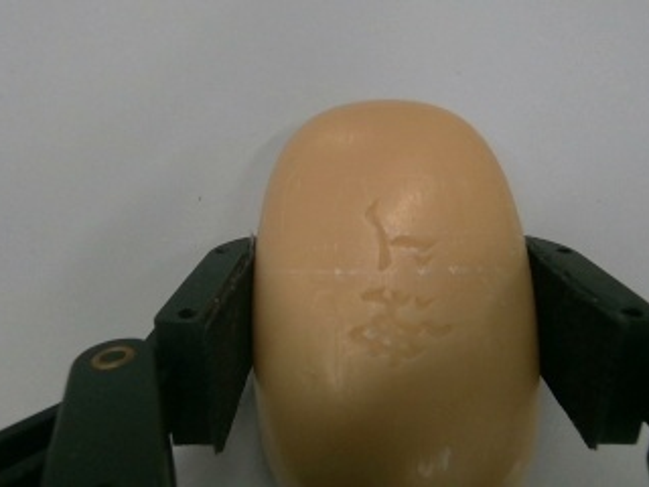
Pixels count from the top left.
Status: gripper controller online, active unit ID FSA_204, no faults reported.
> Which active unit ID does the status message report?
The active unit ID is FSA_204.
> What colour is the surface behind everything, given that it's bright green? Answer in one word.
White
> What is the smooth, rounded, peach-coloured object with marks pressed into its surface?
Probably a bar of soap
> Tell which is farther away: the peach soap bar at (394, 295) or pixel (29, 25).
pixel (29, 25)
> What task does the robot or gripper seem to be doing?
Gripping an object
